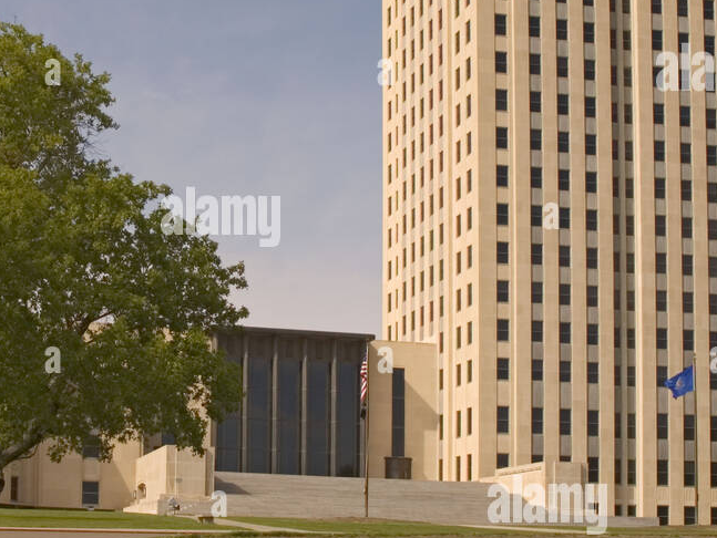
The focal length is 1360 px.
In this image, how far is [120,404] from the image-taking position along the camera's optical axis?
999 inches

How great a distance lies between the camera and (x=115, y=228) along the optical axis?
26.8 meters

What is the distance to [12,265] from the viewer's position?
23655 millimetres

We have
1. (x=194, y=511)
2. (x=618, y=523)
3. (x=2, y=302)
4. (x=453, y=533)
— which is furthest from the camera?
(x=618, y=523)

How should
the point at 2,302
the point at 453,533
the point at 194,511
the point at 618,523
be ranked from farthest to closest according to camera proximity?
the point at 618,523 → the point at 194,511 → the point at 453,533 → the point at 2,302

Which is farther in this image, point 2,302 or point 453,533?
point 453,533

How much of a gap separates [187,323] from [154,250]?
188cm

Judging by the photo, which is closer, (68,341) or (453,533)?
(68,341)

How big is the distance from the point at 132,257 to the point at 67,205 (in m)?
1.76

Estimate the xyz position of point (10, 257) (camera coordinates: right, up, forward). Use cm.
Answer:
(-614, 21, 2350)

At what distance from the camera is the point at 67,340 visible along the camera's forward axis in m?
25.0

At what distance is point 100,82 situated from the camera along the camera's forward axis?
31.0 meters

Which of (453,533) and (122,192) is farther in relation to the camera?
(453,533)

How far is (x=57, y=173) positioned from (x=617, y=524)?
5615 cm

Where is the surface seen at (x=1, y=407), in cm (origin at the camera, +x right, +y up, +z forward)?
(-662, -259, 2470)

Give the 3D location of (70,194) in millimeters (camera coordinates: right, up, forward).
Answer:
(-5764, 1502, 26756)

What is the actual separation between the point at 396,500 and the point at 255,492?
8.44m

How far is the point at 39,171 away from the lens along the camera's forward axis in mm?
30387

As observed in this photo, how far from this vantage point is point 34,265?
23.9m

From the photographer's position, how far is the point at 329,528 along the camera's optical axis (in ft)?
171

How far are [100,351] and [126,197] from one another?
3389mm

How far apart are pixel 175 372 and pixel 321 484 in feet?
173

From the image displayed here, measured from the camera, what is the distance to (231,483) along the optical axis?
74422 mm
